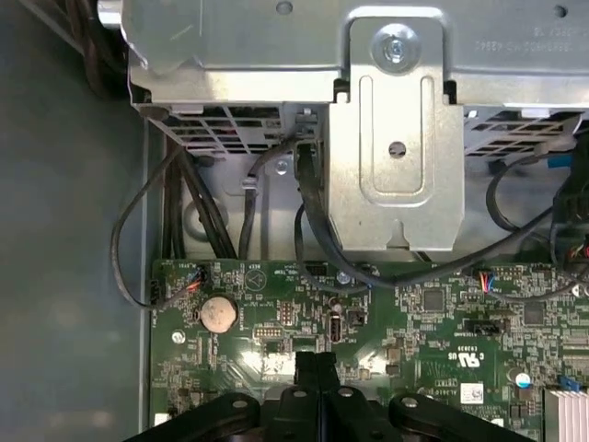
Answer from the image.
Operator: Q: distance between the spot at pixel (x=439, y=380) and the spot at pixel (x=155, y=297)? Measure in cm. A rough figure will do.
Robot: 17 centimetres
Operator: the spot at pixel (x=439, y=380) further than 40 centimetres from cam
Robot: No
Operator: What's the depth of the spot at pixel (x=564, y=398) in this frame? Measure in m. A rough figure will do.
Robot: 0.20 metres
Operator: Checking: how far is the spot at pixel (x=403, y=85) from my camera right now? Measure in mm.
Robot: 130 millimetres
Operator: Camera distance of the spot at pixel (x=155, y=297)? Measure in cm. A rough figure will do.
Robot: 20 centimetres
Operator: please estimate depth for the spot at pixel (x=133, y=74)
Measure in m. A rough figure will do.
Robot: 0.13 metres
